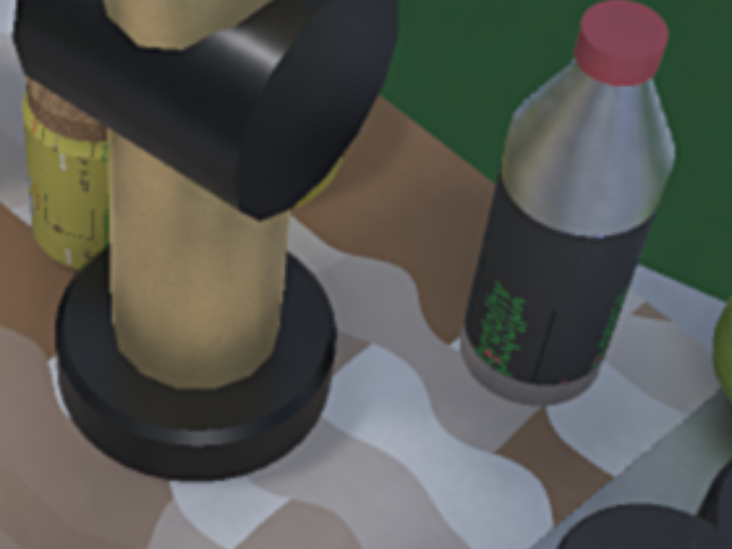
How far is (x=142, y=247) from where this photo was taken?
63.2 cm

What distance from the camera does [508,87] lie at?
1.976 m

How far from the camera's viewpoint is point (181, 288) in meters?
0.642

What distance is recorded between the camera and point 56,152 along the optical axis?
2.323 feet

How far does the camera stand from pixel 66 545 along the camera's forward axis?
678mm

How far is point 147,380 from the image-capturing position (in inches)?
27.17

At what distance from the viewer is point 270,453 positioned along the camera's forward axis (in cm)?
70.0
